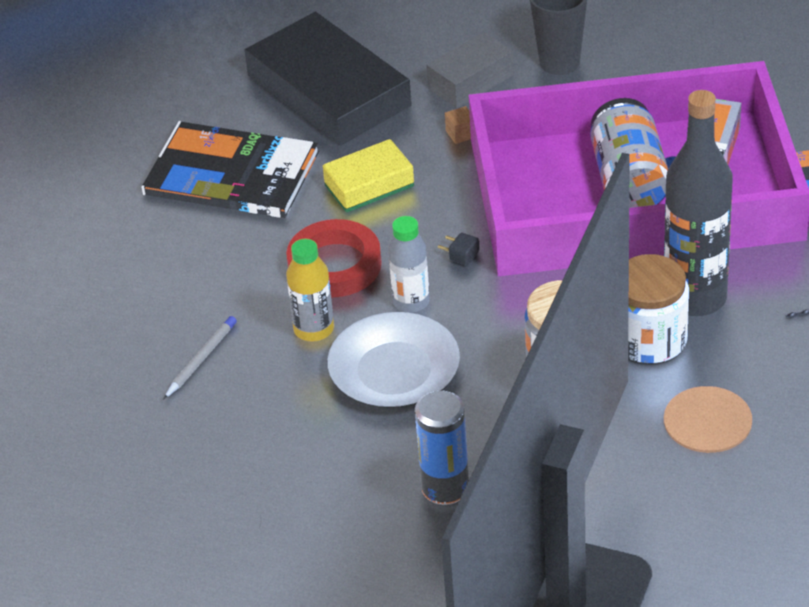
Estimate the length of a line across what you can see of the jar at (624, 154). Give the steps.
True size ≈ 8.1 cm
Opposite edges: (597, 161), (661, 145)
Size in pixels = √((661 − 597)² + (161 − 145)²) = 66 px
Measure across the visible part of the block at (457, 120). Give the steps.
True size ≈ 4.3 cm
Opposite edges: (456, 109), (459, 142)
Size in pixels = √((459 − 456)² + (142 − 109)²) = 33 px
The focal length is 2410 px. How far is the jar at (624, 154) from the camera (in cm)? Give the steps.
Distance = focal length × true size ÷ size in pixels = 2410 × 8.1 ÷ 66 = 295.8 cm
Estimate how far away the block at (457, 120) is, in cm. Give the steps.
Distance = focal length × true size ÷ size in pixels = 2410 × 4.3 ÷ 33 = 314.0 cm
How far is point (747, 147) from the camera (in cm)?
306.4
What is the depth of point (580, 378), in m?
2.411
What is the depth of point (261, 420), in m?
2.775
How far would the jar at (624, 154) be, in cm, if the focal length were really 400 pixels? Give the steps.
Distance = focal length × true size ÷ size in pixels = 400 × 8.1 ÷ 66 = 49.1 cm
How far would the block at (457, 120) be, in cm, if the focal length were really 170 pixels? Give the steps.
Distance = focal length × true size ÷ size in pixels = 170 × 4.3 ÷ 33 = 22.2 cm
